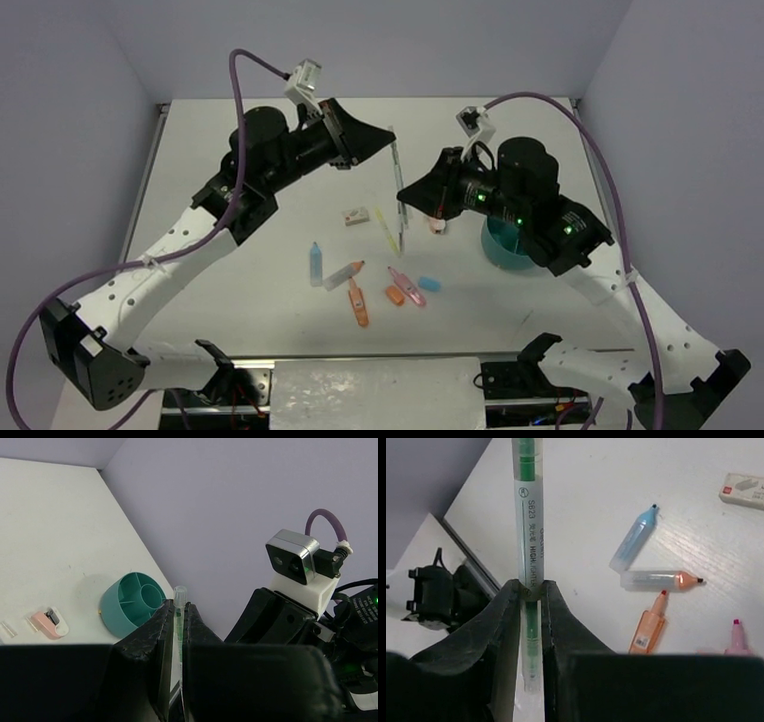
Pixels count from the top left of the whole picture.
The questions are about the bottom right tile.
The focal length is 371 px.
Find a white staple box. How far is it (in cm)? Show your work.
Location: (749, 490)
Edge pixels: (746, 505), (752, 475)
Size in pixels = sqrt((752 - 746)^2 + (505 - 475)^2) = 31 px
Actual size: about 3.6 cm
Depth = focal length * actual size / size in pixels = 371 * 3.6 / 31 = 43.1 cm
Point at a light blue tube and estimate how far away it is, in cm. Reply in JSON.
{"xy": [633, 538], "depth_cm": 49.4}
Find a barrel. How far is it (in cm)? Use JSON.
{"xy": [526, 488], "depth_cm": 12.3}
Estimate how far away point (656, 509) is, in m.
0.490
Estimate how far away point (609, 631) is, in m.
0.486
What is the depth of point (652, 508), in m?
0.490
